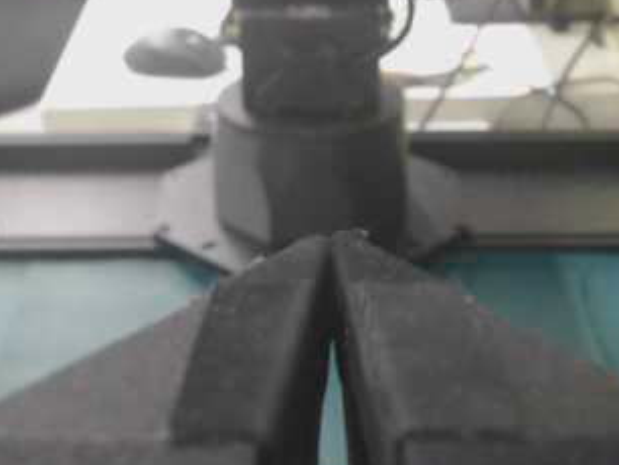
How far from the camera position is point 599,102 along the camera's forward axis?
120.2 cm

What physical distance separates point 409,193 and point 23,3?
146.7 cm

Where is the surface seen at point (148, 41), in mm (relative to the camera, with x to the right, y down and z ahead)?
(-158, -188, 1292)

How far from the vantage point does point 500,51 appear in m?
1.31

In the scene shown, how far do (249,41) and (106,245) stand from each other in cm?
16.4

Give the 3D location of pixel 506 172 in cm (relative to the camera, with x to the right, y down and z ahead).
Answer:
(13.9, -4.2, 92.8)

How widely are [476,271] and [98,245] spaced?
0.24 metres

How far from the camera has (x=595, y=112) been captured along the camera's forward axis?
1187 mm

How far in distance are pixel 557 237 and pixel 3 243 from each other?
0.35 metres

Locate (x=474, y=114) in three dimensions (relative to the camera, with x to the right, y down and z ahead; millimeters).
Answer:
(150, -107, 1195)

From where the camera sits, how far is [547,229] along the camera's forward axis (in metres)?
0.85

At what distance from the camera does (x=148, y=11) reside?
1.43 meters

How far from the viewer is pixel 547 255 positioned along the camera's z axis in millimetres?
820

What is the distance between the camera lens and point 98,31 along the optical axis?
4.549 feet

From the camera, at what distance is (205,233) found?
2.667 feet

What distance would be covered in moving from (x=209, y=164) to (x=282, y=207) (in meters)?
0.14

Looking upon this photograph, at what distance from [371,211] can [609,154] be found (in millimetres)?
240

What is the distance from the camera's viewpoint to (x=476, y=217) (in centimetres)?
86.7
